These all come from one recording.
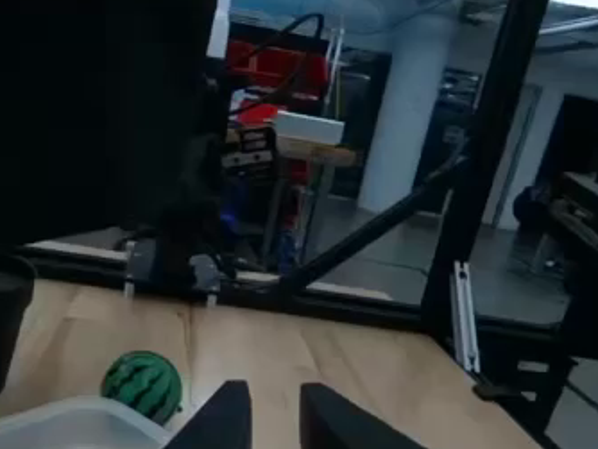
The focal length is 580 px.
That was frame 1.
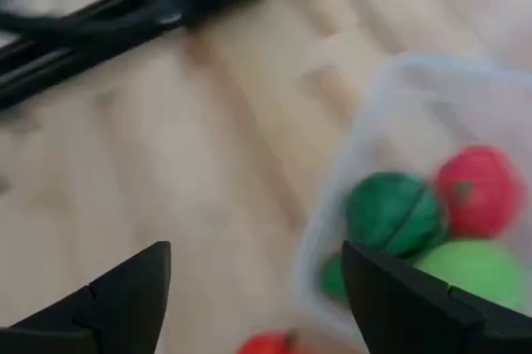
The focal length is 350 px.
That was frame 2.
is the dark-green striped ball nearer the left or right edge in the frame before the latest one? left
